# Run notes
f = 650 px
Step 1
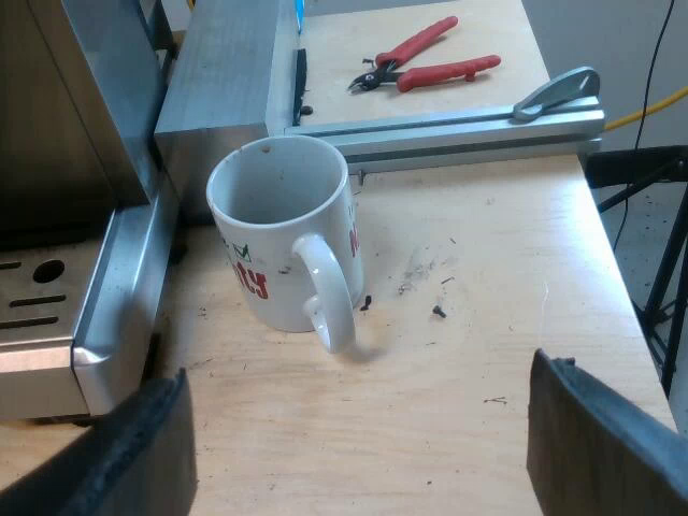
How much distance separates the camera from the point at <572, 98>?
I'd say 0.505 meters.
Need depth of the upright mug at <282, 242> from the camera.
It's 0.364 meters away.
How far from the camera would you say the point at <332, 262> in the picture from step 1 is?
That's 0.354 meters.
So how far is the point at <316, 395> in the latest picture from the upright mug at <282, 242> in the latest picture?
~0.096 meters
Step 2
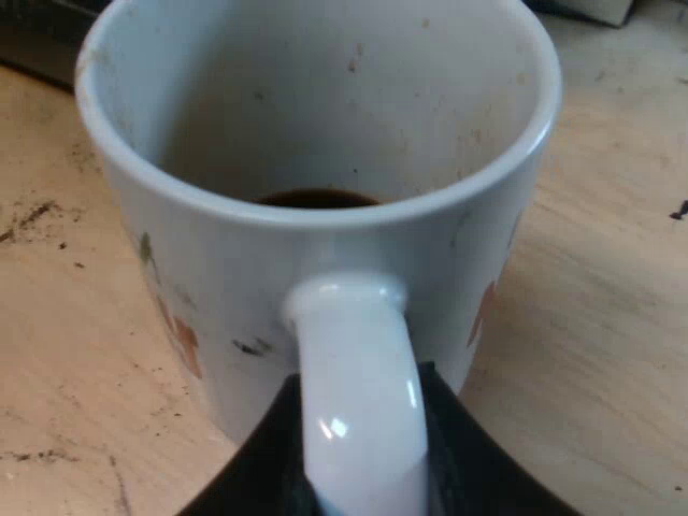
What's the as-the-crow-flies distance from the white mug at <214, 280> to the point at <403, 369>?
Somewhere around 0.034 meters.
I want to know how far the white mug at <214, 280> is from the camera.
About 0.102 meters.
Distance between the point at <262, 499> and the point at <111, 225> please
My estimate is 0.277 meters.
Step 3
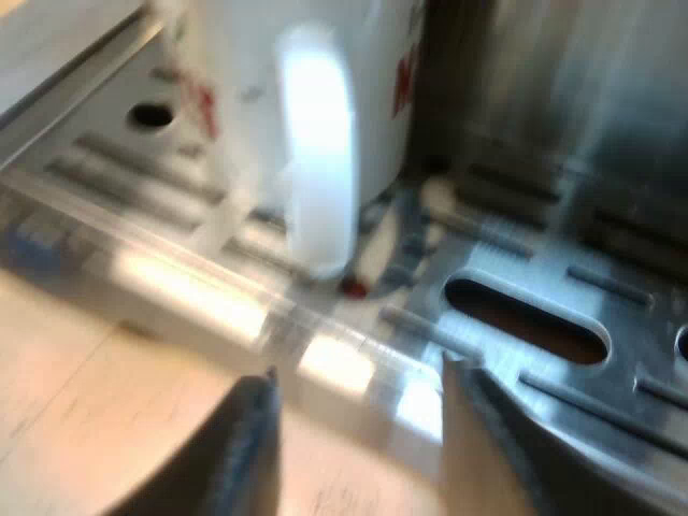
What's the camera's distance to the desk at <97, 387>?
Estimated at 0.266 meters.
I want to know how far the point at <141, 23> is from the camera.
Somewhere near 0.319 meters.
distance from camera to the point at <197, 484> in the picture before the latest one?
Estimated at 0.266 meters.
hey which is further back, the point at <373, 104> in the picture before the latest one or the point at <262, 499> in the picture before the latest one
The point at <373, 104> in the picture before the latest one, I'd say.
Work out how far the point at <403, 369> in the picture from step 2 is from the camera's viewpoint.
Looks like 0.087 meters.
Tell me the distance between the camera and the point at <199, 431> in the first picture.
Estimated at 0.384 meters.
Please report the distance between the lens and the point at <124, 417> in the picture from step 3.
0.259 meters.
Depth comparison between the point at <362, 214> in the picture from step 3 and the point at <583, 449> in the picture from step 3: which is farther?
The point at <362, 214> in the picture from step 3, it's more distant.
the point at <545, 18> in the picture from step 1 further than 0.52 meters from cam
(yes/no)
Yes.
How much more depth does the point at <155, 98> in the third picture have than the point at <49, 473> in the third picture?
0.039 meters farther.
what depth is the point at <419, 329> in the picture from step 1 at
The point at <419, 329> in the picture from step 1 sits about 0.415 meters away.
